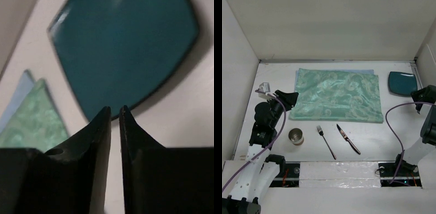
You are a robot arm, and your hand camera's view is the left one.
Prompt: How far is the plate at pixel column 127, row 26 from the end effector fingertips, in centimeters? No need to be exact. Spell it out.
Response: Twelve centimetres.

